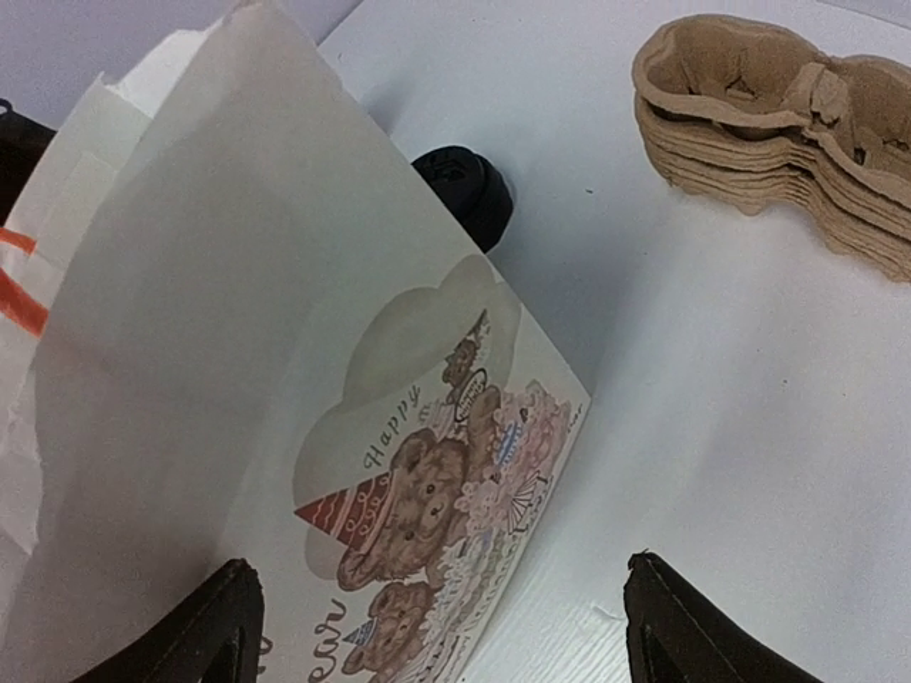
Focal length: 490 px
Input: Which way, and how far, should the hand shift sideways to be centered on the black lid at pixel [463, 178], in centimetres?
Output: 1.7 centimetres right.
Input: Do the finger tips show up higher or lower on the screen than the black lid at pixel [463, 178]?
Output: Lower.
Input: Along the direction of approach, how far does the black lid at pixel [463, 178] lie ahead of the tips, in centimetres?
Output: 30.0 centimetres.
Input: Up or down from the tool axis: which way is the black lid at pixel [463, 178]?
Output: Up.
